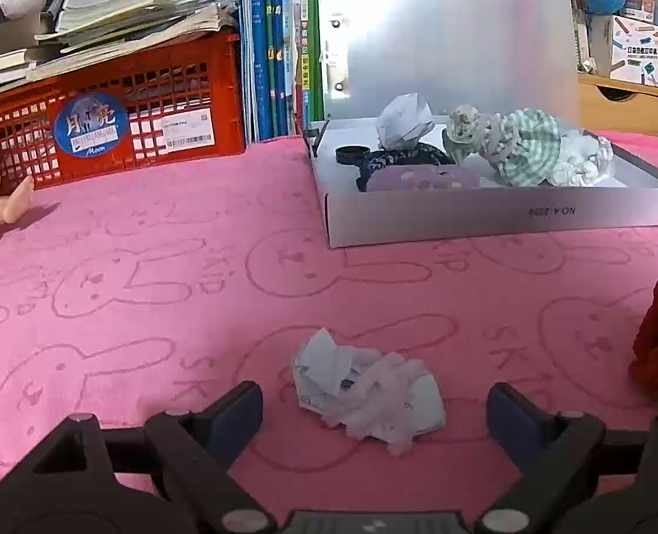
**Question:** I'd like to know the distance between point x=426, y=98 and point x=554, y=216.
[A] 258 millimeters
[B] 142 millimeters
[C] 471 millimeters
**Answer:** A

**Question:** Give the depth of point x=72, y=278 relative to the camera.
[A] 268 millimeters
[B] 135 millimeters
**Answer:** A

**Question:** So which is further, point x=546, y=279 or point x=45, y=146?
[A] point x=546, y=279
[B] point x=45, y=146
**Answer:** B

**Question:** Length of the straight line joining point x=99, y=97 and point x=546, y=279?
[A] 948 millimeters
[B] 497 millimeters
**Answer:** B

